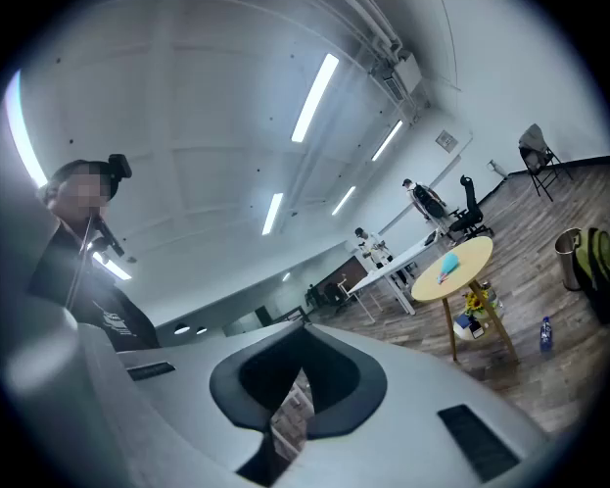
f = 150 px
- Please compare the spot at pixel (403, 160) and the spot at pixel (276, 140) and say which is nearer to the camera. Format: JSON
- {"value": "spot at pixel (276, 140)"}
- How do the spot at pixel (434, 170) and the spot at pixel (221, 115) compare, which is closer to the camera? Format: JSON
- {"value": "spot at pixel (221, 115)"}
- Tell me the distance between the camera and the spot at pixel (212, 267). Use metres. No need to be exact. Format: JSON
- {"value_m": 4.5}
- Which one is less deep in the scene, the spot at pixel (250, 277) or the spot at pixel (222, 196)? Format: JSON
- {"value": "spot at pixel (222, 196)"}
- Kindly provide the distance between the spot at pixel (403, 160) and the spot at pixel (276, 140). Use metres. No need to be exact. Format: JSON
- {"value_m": 4.8}
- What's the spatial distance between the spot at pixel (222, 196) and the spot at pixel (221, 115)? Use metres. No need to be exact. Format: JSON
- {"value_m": 2.0}
